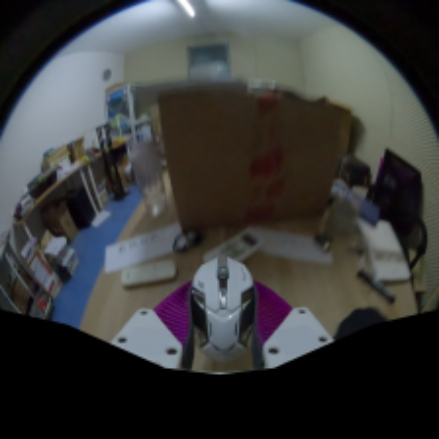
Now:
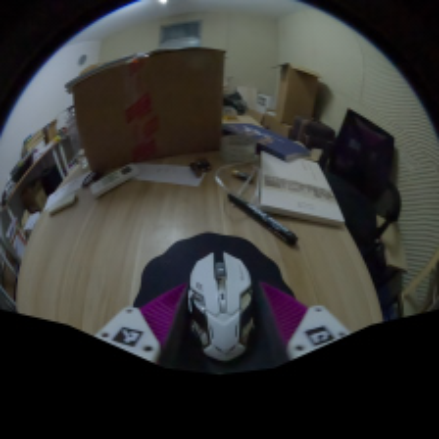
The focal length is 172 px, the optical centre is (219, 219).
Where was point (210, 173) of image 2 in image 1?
[335, 247]
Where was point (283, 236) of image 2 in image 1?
[388, 299]
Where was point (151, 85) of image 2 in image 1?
[285, 137]
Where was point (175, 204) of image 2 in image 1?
[325, 286]
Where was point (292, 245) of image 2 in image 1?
[392, 303]
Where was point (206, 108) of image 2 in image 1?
[326, 175]
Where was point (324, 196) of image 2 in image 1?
[400, 260]
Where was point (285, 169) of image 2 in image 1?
[378, 237]
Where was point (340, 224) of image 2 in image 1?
[408, 279]
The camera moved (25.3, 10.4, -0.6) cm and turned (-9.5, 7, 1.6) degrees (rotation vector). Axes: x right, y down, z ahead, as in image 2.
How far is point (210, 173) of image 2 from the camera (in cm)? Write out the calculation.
Same point in image 1: (335, 247)
Lens distortion: too large to triangulate
Depth ≈ 38.5 cm
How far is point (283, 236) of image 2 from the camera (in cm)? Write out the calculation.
Same point in image 1: (388, 299)
Lens distortion: too large to triangulate
Depth ≈ 24.9 cm
